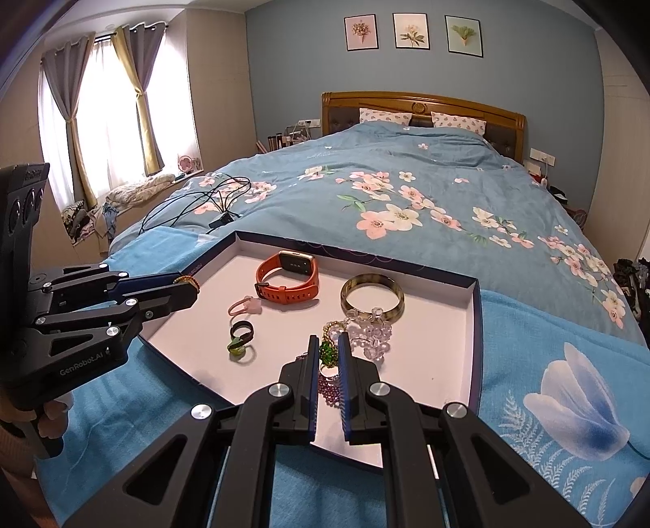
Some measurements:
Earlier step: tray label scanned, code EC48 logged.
> Camera distance of the point at (x=130, y=151) (meters)?
1.58m
> Does the camera see the orange watch seen at (x=291, y=276) from a shorter distance than the point at (x=301, y=393)?
nope
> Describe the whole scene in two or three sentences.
A bedroom with a grey-blue back wall, three framed plant prints and a wooden headboard. The bed has blue floral bedding, with some black cables on it and a dark-rimmed tray of bands and beaded items near the camera. Grey curtains hang at a bright window on the left, and black gripper arms reach in from the front and left.
> Looking at this photo, is the point at (x=328, y=127) or the point at (x=195, y=253) farther from where the picture was taken?
the point at (x=328, y=127)
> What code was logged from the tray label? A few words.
Code EC48
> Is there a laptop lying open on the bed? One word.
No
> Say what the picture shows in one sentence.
A gripper reaches into a shallow tray of jewelry and wristwear on a bed, with another gripper arm in from the left.
